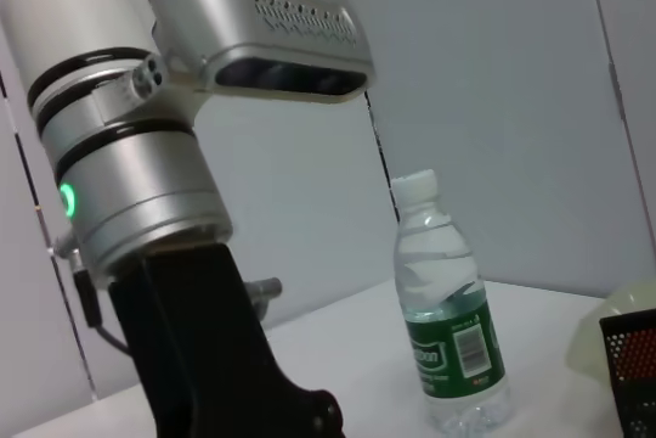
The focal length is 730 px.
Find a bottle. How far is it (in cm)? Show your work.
Pixel: (448, 340)
Edge pixels: (403, 316), (486, 294)
Span in pixels = √((486 − 403)² + (316 − 294)²) = 86 px
Physical span ≈ 5.8 cm
Distance from the camera = focal length × physical span / span in pixels = 730 × 5.8 / 86 = 49.2 cm
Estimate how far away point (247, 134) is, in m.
0.886
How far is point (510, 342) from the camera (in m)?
0.645
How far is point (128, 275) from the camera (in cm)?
29.0
